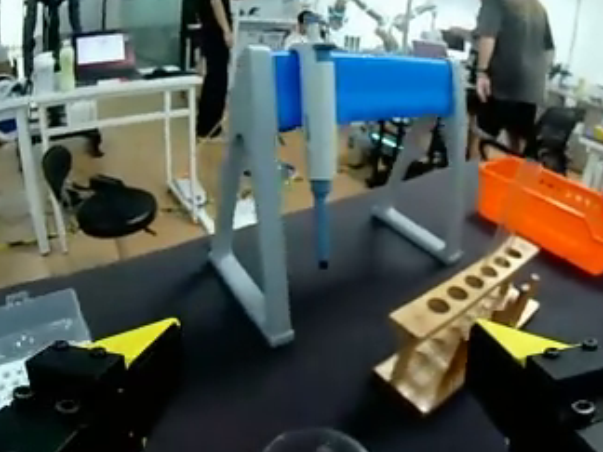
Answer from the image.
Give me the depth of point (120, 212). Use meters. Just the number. 1.336
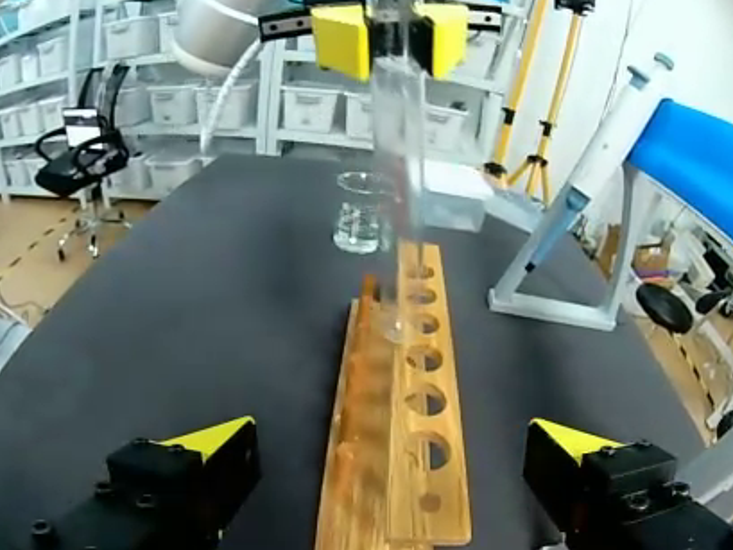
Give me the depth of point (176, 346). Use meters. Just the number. 0.297
